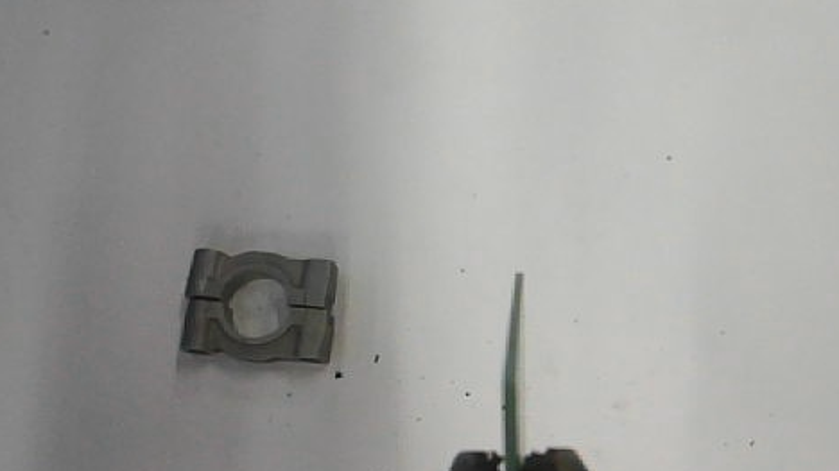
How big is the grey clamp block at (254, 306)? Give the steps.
Actual size ≈ 5.1 cm
Endpoints: (189, 302), (331, 312)
Size in the image = √((331 − 189)² + (312 − 302)²) = 142 px
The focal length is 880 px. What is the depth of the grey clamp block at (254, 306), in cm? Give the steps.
Distance from the camera = focal length × actual size ÷ size in the image = 880 × 5.1 ÷ 142 = 31.6 cm
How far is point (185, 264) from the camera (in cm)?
33.4
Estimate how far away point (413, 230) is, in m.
0.337
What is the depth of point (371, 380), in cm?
32.2
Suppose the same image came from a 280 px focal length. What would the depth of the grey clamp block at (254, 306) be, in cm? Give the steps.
Distance from the camera = focal length × actual size ÷ size in the image = 280 × 5.1 ÷ 142 = 10.1 cm
